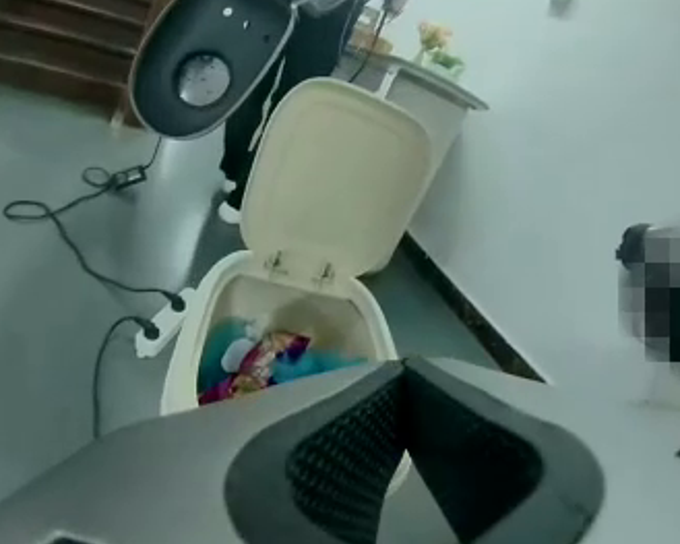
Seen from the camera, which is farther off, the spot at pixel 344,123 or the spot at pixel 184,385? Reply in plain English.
The spot at pixel 344,123 is the more distant one.
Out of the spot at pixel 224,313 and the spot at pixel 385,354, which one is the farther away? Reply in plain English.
It's the spot at pixel 224,313.
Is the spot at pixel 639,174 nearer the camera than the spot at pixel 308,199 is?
Nope
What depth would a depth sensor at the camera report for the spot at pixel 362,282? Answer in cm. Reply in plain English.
About 122.7 centimetres from the camera.
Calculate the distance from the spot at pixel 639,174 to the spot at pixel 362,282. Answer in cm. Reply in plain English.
Roughly 103.2 centimetres.
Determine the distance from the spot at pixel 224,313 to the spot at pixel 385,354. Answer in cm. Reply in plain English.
Just about 22.5 centimetres.
